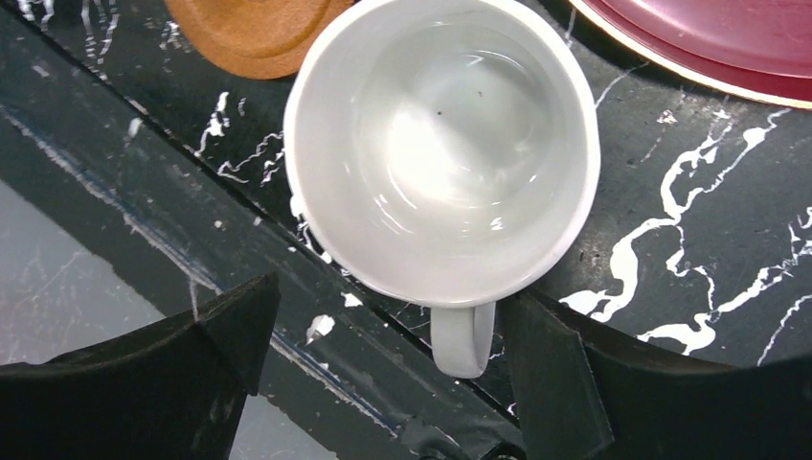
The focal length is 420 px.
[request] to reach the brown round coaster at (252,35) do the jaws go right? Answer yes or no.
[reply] No.
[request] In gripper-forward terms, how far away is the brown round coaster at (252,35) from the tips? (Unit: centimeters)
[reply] Along the gripper's pointing direction, the brown round coaster at (252,35) lies ahead of the fingertips by 11.9 cm.
